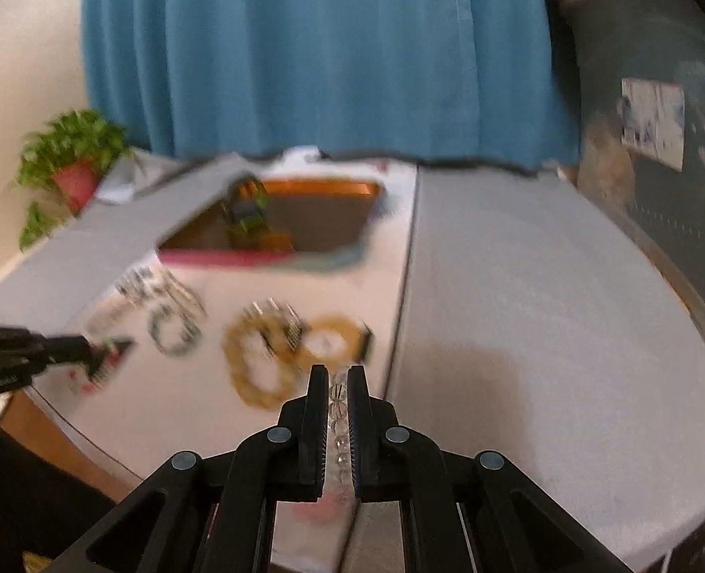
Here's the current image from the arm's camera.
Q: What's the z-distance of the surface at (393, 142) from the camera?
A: Roughly 555mm from the viewpoint.
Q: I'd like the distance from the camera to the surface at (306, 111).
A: I'd say 606mm.
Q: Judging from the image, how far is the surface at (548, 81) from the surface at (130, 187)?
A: It's about 945mm.
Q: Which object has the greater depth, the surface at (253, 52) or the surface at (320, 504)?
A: The farther one is the surface at (253, 52).
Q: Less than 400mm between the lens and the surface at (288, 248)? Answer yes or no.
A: yes
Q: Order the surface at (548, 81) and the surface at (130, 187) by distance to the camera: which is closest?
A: The nearer one is the surface at (548, 81).
